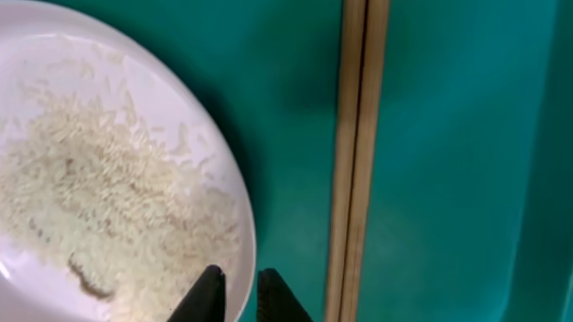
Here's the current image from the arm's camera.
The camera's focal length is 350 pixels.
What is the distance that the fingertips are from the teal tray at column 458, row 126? About 0.097 m
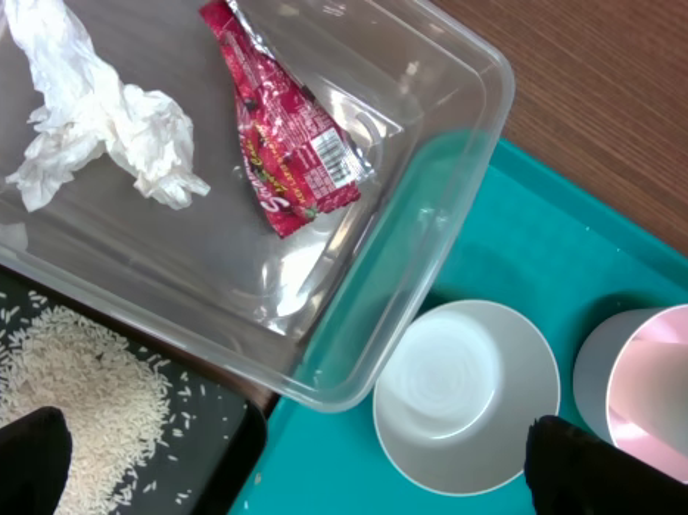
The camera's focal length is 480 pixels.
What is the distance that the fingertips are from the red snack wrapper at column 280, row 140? About 0.214 m
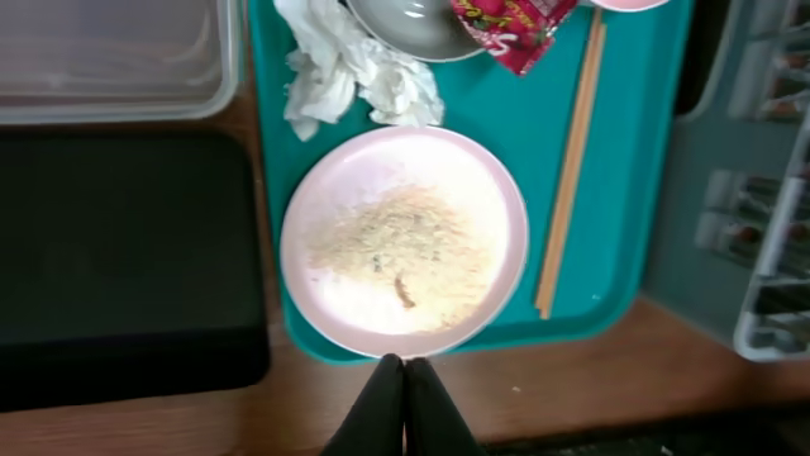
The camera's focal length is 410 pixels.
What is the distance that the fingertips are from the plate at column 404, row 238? About 0.222 m
